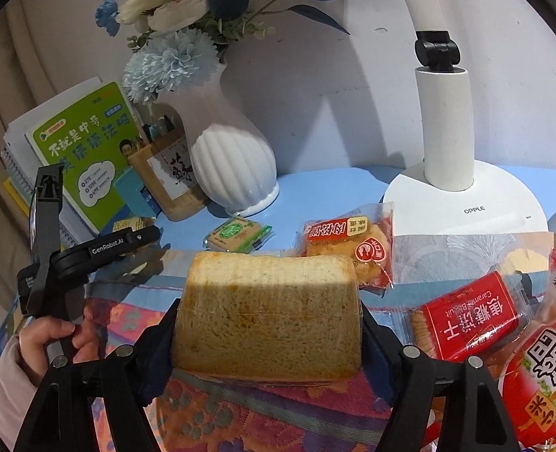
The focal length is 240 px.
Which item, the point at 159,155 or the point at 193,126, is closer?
the point at 193,126

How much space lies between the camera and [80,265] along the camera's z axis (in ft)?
0.463

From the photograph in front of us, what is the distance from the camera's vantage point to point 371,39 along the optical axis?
0.174 m

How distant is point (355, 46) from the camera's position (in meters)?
0.186

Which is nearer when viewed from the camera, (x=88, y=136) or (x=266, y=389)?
(x=266, y=389)

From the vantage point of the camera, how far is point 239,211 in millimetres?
282

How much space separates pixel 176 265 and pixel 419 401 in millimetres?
260

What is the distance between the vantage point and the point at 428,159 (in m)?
0.178

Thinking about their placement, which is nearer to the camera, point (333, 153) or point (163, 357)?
point (163, 357)

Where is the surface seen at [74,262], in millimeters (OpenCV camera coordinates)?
(-159, 27, 138)

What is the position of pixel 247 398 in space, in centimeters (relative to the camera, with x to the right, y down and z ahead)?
(-1.7, 10.1, 11.5)

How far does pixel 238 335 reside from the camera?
85 mm

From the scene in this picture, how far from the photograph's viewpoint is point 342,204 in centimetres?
24.1

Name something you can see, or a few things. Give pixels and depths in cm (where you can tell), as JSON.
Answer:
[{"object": "green-labelled packet", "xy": [237, 234], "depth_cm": 23.0}, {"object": "orange packet", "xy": [351, 245], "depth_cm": 15.1}, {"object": "large red bag", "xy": [552, 368]}, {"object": "red caramel biscuit pack", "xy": [466, 317], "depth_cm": 8.8}, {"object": "patterned cloth", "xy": [227, 428], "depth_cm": 10.1}]

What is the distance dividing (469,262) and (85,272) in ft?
0.905

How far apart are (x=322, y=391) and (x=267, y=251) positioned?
0.140m

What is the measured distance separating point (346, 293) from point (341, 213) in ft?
0.492

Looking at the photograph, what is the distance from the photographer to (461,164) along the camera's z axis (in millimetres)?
153
